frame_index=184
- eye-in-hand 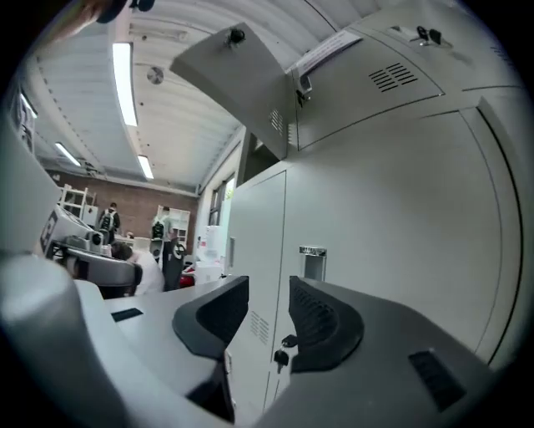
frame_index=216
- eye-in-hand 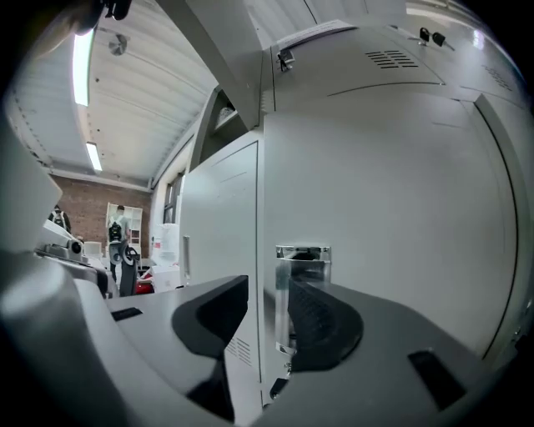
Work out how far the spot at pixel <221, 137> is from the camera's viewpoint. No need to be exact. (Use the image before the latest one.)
Around 2001 millimeters
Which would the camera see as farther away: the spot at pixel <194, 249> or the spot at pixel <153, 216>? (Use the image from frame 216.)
The spot at pixel <153, 216>
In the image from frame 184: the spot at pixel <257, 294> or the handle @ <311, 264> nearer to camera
The handle @ <311, 264>
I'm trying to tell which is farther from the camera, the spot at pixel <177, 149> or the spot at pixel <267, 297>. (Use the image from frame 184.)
The spot at pixel <177, 149>
